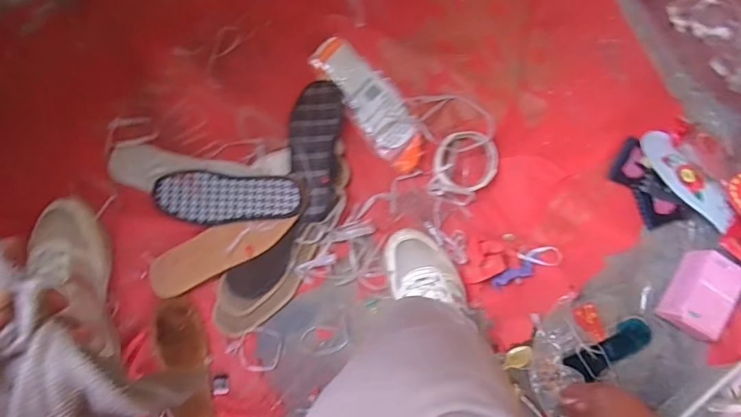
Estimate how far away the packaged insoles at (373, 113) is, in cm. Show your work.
Edge pixels: (325, 40), (418, 163)
True size ≈ 22.1 cm
Apparent size = √((418 - 325)² + (163 - 40)²) = 154 px
Focal length ≈ 450 px
Distance from the camera = focal length × true size / apparent size = 450 × 22.1 / 154 = 64.6 cm
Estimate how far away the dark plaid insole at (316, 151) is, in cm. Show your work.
Edge pixels: (319, 80), (309, 222)
True size ≈ 19.7 cm
Apparent size = √((319 - 309)² + (222 - 80)²) = 142 px
Distance from the camera = focal length × true size / apparent size = 450 × 19.7 / 142 = 62.4 cm
